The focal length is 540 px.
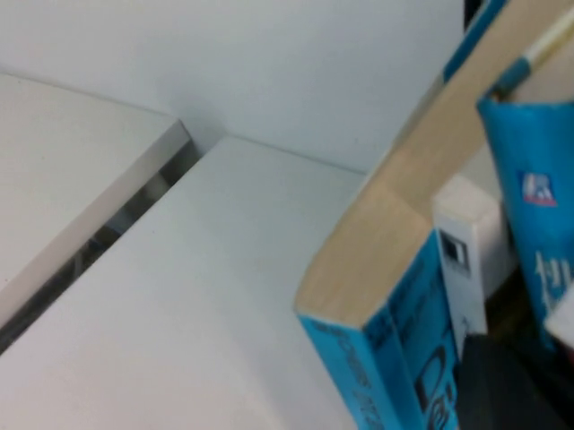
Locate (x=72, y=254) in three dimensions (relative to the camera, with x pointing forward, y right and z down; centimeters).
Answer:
(61.4, -23.9, 3.1)

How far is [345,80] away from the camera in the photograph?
0.42 m

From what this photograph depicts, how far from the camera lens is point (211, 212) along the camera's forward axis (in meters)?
0.54

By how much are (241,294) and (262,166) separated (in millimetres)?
156

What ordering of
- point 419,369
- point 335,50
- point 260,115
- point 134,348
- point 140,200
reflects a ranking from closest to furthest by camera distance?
1. point 419,369
2. point 335,50
3. point 134,348
4. point 260,115
5. point 140,200

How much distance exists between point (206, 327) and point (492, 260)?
0.35 m

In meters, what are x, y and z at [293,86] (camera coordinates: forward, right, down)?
(0.470, 0.007, -0.122)

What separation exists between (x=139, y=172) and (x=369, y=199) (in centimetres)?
54.3

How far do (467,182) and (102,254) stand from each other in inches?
19.18

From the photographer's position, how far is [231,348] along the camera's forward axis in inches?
17.08

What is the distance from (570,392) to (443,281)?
6.2cm

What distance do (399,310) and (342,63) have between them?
311mm

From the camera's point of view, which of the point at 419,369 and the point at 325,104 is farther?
the point at 325,104

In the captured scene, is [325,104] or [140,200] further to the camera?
[140,200]

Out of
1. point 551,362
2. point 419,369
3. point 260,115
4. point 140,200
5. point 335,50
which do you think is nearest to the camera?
point 551,362

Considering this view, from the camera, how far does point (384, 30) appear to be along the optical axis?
362mm

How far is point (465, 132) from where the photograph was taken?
0.488 feet

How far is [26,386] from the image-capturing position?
475 millimetres

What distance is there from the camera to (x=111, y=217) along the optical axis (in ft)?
2.11

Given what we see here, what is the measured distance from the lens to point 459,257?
0.14 meters

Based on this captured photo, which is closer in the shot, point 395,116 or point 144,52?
point 395,116

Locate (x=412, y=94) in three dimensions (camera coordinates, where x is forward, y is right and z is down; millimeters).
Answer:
(397, 92, -97)

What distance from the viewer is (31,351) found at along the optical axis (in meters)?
0.50
